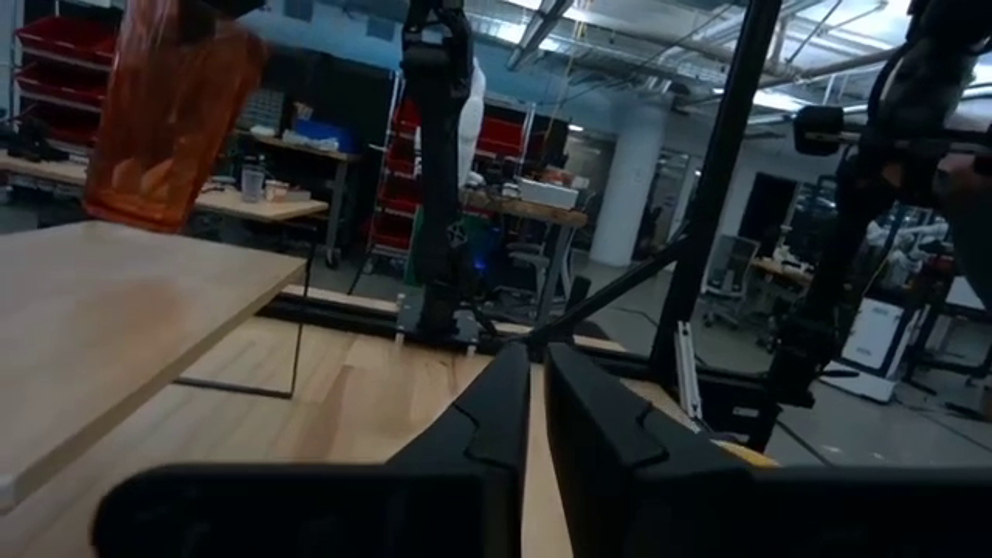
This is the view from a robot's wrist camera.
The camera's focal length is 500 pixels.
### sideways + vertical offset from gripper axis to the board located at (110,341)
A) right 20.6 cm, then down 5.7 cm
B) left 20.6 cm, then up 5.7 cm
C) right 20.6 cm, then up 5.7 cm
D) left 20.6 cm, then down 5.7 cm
D

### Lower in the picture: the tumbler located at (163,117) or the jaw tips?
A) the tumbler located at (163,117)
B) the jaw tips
B

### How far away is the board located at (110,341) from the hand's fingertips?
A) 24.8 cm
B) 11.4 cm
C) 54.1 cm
A

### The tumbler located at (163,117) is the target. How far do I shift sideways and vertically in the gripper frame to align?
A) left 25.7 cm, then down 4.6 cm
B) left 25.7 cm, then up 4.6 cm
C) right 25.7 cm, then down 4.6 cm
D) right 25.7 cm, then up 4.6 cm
B

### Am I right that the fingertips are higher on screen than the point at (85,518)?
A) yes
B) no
A

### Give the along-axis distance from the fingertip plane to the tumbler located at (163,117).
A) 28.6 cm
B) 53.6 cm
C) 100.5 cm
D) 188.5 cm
A

